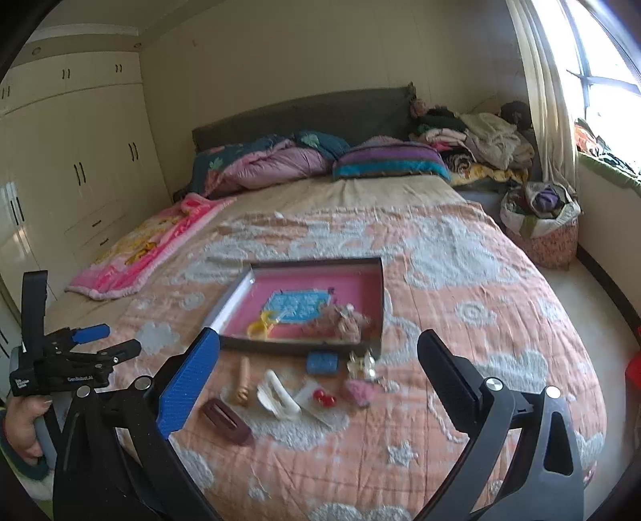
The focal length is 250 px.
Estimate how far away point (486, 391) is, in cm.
5.8
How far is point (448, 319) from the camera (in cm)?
35.5
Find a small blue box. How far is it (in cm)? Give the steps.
Position in the image: (319, 362)
Edge pixels: (306, 363), (338, 363)
Apparent span = 338 - 306 = 32 px
Actual span: about 4.3 cm
Depth = focal length * actual span / apparent span = 250 * 4.3 / 32 = 33.6 cm
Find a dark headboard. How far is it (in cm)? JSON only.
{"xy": [355, 116], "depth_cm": 179.0}
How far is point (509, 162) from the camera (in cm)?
117.3
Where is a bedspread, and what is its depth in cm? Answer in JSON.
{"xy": [457, 277], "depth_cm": 44.2}
